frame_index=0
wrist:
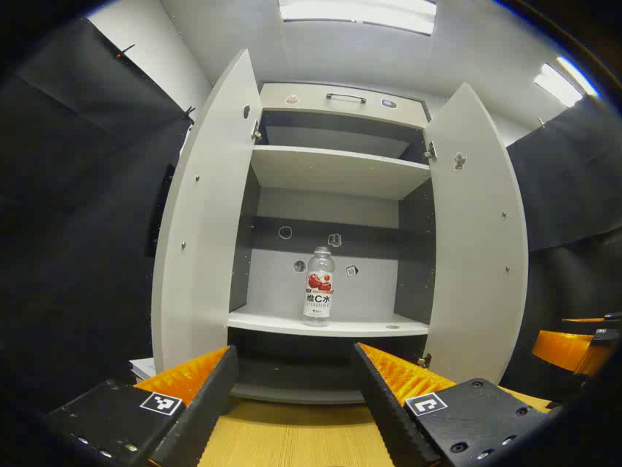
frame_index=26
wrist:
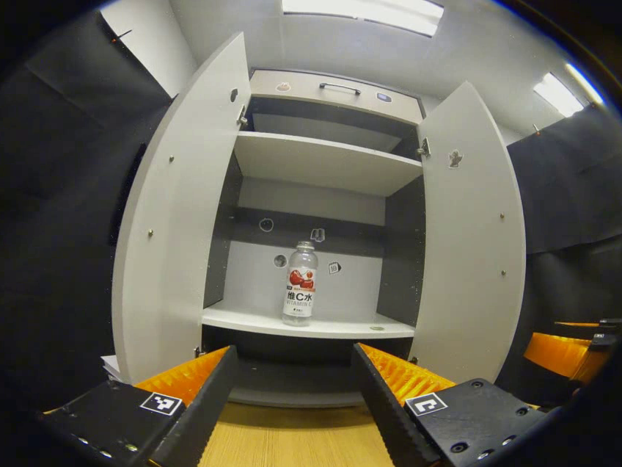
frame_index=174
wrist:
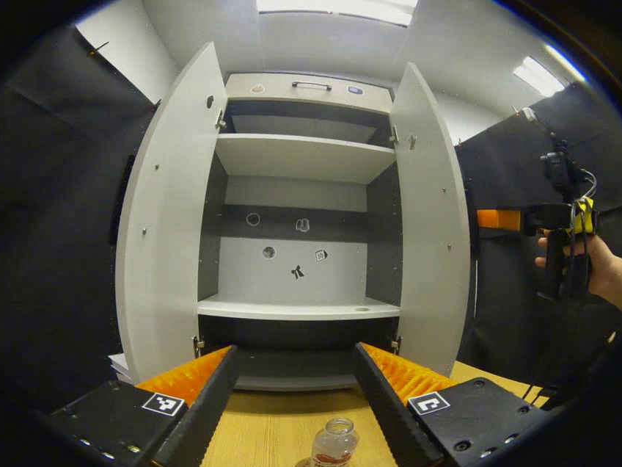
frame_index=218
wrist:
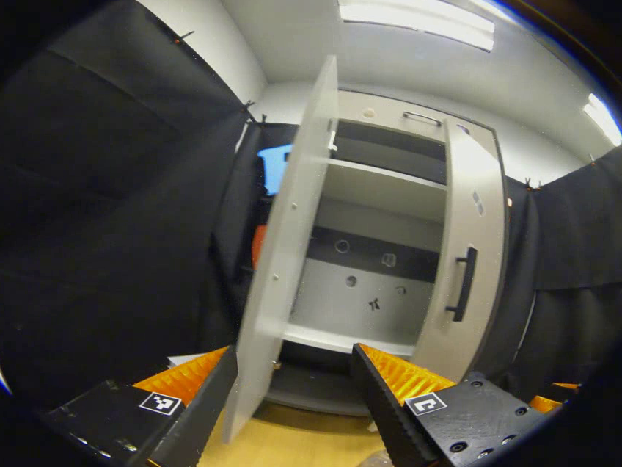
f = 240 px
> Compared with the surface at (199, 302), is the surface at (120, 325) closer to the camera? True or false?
True
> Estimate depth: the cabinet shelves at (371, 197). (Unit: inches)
26.1
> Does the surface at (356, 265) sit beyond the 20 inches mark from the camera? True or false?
True
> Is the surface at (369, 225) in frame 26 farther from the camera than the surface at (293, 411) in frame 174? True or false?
True
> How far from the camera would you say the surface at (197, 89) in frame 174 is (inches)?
11.8
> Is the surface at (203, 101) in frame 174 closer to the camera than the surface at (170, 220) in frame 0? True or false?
False
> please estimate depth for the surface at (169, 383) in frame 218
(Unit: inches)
3.0
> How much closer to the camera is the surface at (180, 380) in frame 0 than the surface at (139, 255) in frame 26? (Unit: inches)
3.2
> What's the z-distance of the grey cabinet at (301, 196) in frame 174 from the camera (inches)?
29.5
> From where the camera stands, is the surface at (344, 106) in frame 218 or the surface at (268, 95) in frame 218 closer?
surface at (344, 106) in frame 218
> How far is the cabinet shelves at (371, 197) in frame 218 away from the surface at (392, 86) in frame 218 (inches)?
85.0
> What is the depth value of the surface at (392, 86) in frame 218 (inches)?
75.0
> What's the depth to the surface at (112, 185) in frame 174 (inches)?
30.2
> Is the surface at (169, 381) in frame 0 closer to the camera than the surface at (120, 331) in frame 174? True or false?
True
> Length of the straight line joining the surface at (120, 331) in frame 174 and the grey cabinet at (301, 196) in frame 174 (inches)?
25.9
